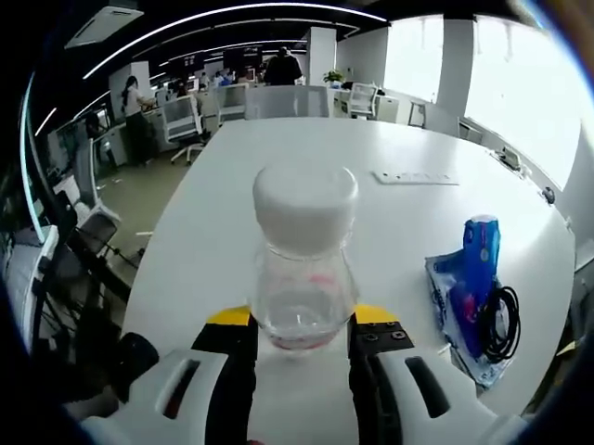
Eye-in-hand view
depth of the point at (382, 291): 208 millimetres
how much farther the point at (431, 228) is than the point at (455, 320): 128 millimetres
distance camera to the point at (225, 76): 2138 millimetres
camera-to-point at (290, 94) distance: 816 millimetres
